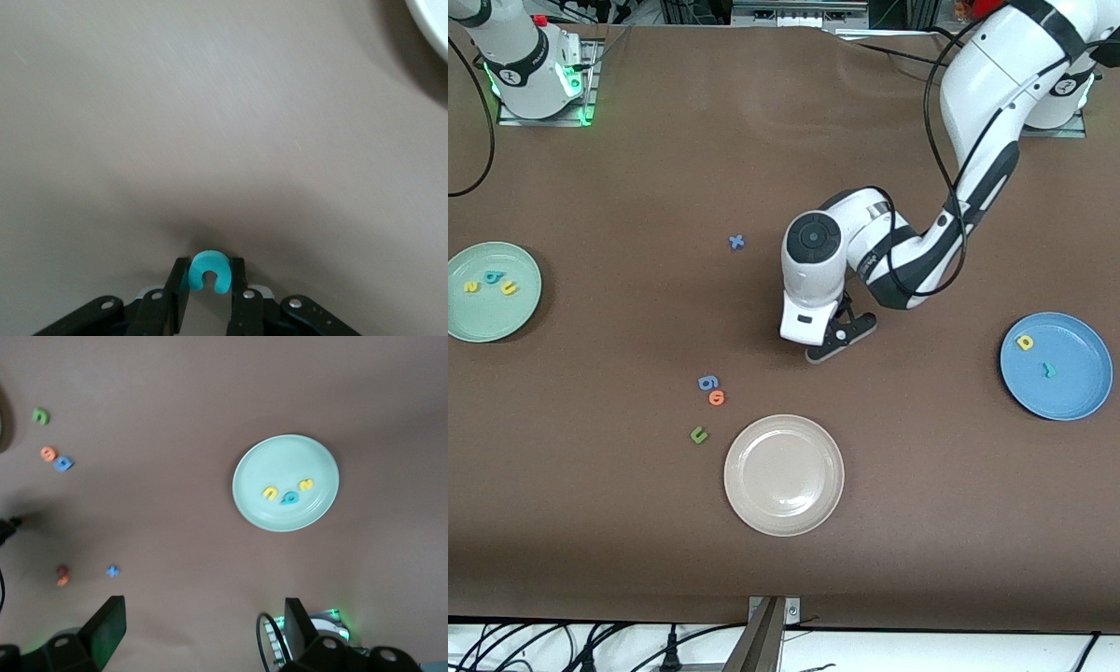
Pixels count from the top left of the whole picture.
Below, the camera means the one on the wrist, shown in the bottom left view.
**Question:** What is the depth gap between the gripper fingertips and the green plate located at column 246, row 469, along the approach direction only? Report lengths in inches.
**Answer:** About 14.6 in.

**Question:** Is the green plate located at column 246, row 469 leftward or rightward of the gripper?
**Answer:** Right.

